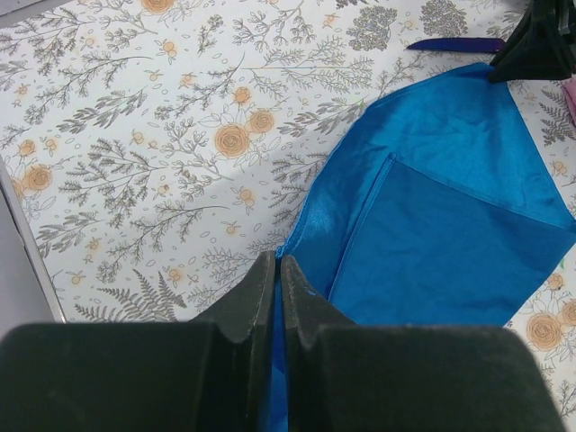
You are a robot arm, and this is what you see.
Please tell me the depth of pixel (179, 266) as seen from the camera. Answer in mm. 386 mm or so.
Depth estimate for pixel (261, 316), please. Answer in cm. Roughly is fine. Close to 8 cm.
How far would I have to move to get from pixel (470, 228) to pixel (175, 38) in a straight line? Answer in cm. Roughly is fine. It comes to 41 cm.
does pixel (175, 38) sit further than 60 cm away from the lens No.
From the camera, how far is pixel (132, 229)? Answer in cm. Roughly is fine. Estimated at 39 cm.
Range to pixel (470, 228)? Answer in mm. 399 mm, roughly.
